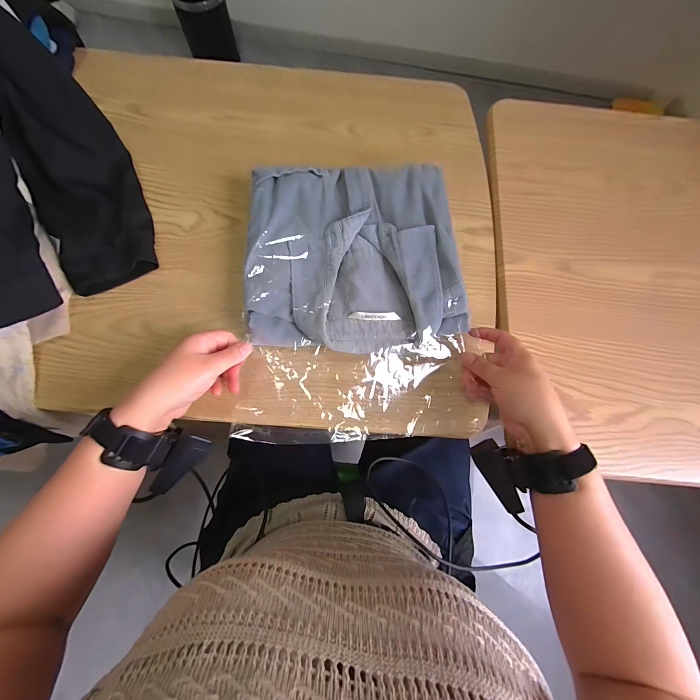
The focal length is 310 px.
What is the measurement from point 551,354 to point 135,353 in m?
0.515

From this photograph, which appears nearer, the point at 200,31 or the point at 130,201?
the point at 130,201

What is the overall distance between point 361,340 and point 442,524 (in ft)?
1.015

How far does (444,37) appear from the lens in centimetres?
191.2

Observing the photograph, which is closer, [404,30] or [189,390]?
[189,390]

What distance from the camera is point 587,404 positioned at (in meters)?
0.375

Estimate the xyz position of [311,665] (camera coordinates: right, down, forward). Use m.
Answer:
(-0.021, 0.171, 0.168)

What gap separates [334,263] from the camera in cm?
37.9

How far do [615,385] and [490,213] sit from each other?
0.283 metres

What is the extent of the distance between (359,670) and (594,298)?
0.478 metres

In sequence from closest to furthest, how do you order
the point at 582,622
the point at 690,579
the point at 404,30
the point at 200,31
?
the point at 582,622 → the point at 690,579 → the point at 200,31 → the point at 404,30

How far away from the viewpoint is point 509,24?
1796 millimetres

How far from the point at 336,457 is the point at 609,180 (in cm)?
66.6

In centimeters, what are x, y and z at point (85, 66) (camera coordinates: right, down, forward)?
(-44.0, -47.2, 51.5)

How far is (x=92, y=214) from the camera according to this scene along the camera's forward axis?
15.73 inches

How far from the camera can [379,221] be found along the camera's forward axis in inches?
15.48

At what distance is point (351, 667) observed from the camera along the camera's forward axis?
16.9 cm

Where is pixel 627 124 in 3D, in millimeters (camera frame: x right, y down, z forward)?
(458, -373, 510)

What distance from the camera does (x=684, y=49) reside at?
1.410 m

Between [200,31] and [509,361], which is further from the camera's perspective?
[200,31]

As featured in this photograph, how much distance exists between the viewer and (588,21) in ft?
5.333

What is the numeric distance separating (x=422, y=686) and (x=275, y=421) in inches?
9.74

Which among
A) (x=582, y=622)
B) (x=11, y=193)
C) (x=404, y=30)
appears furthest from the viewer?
(x=404, y=30)
